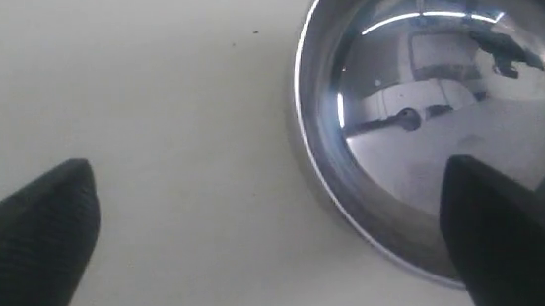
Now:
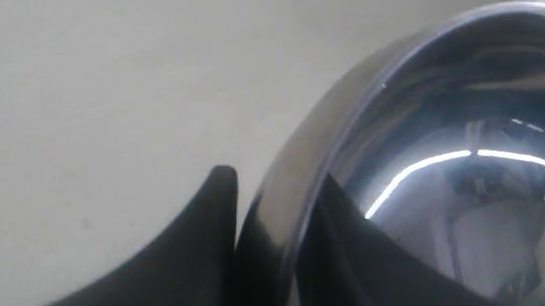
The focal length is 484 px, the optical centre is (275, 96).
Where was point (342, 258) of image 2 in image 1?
on the gripper
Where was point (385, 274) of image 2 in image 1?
on the gripper
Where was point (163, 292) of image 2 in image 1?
on the gripper
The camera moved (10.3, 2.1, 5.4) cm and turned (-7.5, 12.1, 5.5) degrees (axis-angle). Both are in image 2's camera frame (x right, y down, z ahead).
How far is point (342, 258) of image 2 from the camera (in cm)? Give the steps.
Same point in image 1: it moves with the camera, so can't triangulate
Depth ≈ 7.5 cm
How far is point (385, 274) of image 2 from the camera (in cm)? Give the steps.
Same point in image 1: it moves with the camera, so can't triangulate
Depth ≈ 7.0 cm
